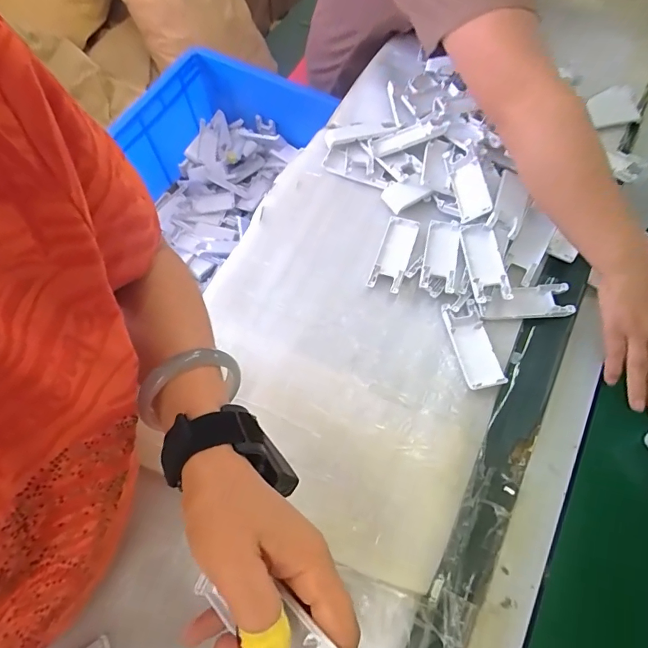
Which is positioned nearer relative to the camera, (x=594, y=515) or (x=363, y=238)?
(x=594, y=515)

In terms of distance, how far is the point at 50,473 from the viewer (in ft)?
0.774

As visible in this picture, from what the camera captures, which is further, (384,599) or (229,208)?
(229,208)

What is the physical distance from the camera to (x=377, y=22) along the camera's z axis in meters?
0.734

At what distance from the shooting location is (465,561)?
1.340 feet

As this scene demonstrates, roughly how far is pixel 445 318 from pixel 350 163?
0.253 meters

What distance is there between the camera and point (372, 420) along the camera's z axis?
0.456m

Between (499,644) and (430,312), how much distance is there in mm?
325

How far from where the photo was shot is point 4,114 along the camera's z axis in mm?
161

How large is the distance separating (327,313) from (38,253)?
0.349 m

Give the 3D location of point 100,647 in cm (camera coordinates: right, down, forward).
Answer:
(-19.4, 28.1, 37.8)

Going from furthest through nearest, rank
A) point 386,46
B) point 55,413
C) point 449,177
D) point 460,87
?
1. point 386,46
2. point 460,87
3. point 449,177
4. point 55,413

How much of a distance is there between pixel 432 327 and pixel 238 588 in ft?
1.199

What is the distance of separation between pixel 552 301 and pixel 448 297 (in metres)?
0.120

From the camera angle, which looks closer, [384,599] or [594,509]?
[384,599]

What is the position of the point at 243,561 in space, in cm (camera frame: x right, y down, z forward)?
(-3.9, 11.4, 21.0)

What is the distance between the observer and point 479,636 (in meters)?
0.383

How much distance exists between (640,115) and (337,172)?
0.484 metres

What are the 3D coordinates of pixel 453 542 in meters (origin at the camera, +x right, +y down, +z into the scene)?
(0.122, 0.207, 0.413)

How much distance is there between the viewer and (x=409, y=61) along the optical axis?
0.723m

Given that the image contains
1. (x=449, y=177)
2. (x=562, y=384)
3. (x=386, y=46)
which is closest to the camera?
(x=562, y=384)

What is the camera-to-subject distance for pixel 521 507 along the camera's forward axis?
0.433m

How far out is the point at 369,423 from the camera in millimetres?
455
